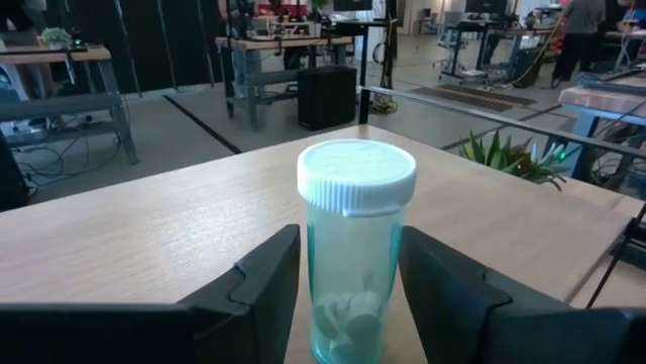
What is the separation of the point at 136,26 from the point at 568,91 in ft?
13.557

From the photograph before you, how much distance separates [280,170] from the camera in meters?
0.208

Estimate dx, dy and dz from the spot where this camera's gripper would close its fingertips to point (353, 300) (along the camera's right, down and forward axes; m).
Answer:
(-0.003, 0.010, -0.027)

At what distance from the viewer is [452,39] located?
16.003ft

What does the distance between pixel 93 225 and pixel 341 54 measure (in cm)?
350.5

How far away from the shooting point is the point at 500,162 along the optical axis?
13.43 inches

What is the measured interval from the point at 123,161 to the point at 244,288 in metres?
2.793

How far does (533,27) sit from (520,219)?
5.524m

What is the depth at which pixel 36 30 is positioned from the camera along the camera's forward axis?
2.267 meters

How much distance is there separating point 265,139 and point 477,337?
2.864 meters

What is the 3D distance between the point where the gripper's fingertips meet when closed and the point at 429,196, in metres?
0.082

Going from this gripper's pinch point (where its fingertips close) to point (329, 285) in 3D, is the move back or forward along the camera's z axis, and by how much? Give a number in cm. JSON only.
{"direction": "back", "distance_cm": 2.7}

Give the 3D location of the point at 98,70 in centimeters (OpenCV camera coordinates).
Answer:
(-156.3, -78.8, 223.0)

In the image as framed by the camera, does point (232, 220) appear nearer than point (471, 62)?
Yes

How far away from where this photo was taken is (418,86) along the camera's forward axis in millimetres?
4655

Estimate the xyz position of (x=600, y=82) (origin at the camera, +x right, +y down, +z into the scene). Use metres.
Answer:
(1.037, -0.385, 1.218)

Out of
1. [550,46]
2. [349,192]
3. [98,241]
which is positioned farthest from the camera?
[550,46]

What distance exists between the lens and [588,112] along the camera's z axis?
3.733 ft

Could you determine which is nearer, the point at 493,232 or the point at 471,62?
the point at 493,232

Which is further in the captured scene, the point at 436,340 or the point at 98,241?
the point at 98,241

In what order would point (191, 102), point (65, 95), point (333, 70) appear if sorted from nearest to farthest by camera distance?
1. point (65, 95)
2. point (333, 70)
3. point (191, 102)

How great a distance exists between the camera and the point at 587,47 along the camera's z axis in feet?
13.556

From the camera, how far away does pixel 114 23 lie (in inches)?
138.31

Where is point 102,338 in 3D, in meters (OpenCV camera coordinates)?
(-0.024, 0.016, 0.035)

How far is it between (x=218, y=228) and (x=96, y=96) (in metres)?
2.573

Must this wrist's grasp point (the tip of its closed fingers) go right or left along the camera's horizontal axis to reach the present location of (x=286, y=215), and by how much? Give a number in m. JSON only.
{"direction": "left", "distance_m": 0.029}

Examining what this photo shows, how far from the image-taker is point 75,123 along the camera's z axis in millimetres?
2492
